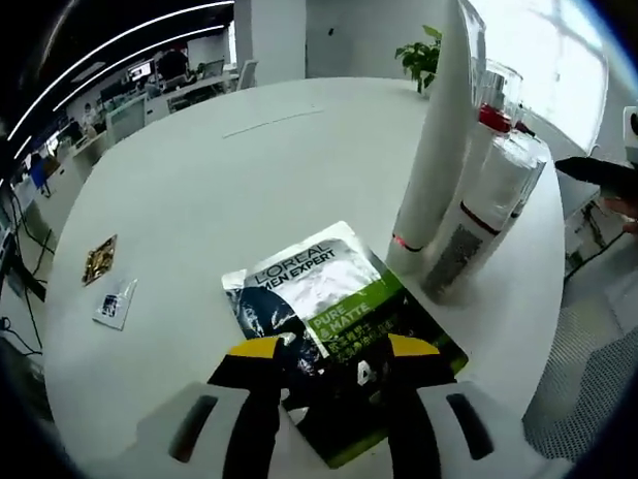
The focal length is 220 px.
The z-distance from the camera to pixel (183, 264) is 175 millimetres.
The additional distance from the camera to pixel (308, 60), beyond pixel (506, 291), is 2538 millimetres.
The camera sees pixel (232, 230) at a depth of 202 millimetres.
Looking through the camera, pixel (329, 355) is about 125 millimetres away.
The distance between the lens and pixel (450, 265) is 120 millimetres.
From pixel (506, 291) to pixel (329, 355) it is 176 millimetres.
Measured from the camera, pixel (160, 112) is 1387 millimetres away.
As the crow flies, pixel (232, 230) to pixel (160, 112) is 2203 millimetres.
